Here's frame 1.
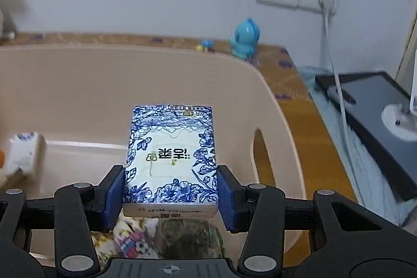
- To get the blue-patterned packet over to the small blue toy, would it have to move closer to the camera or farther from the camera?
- farther
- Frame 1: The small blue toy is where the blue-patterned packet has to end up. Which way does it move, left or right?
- right
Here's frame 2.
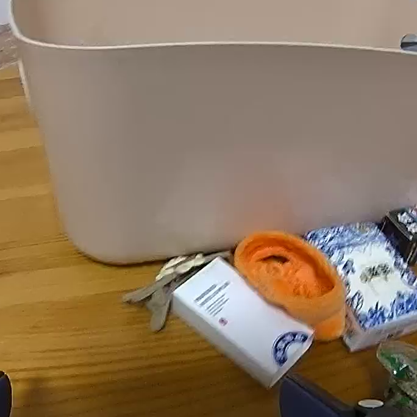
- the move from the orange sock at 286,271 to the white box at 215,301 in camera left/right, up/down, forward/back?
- left by 1.5 in, then down by 0.5 in, then back by 0.5 in
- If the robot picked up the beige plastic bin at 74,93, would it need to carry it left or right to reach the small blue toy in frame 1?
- right
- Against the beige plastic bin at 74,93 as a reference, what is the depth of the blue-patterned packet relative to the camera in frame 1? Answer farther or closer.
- closer
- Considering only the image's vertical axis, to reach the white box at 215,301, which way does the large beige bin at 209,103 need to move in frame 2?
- down
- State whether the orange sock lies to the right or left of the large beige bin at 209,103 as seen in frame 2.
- right
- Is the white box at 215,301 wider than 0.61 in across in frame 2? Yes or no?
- yes
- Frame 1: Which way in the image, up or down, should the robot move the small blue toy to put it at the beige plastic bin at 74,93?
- down
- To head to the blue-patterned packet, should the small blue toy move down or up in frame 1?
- down
